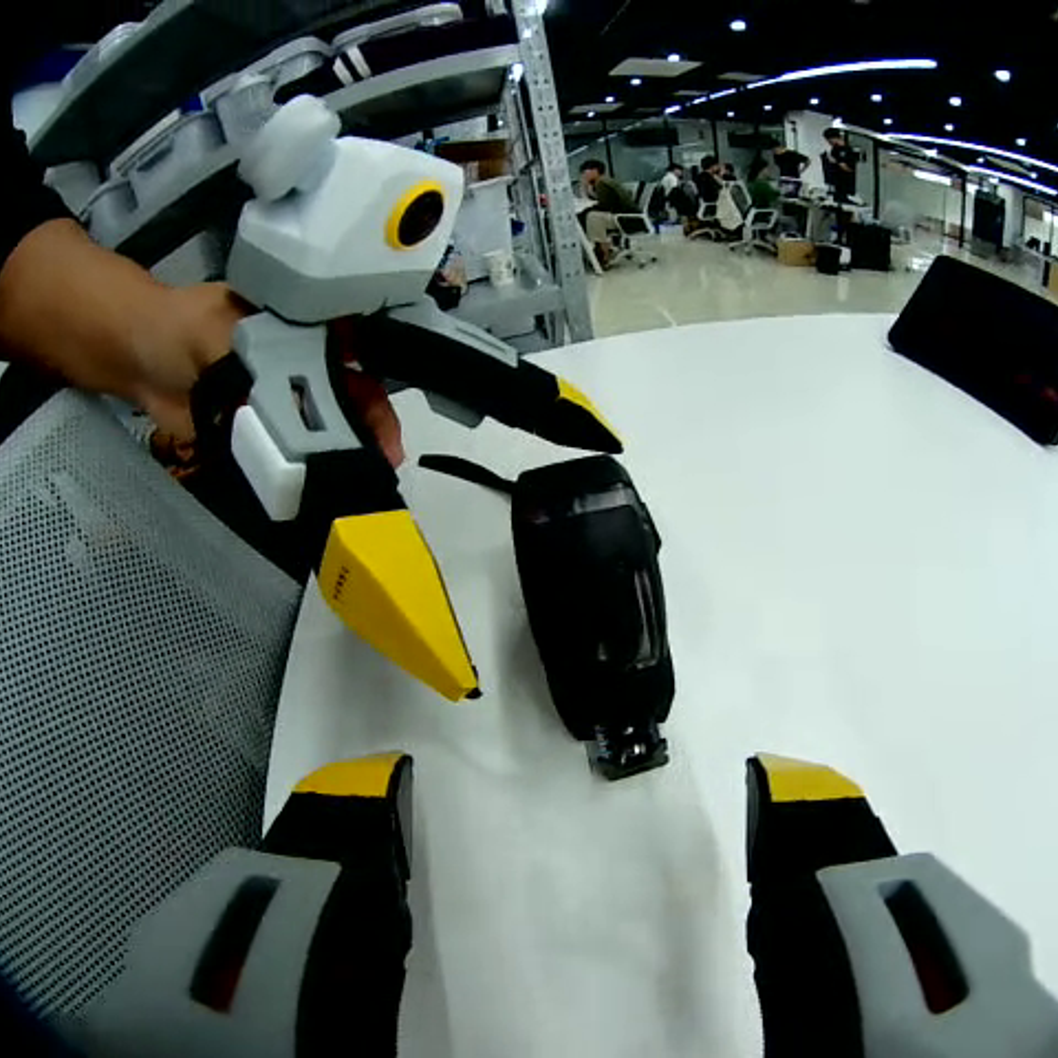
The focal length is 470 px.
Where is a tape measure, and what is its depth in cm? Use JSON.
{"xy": [591, 598], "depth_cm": 13.7}
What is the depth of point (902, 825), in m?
0.114
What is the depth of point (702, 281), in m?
3.257
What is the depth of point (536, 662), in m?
0.201
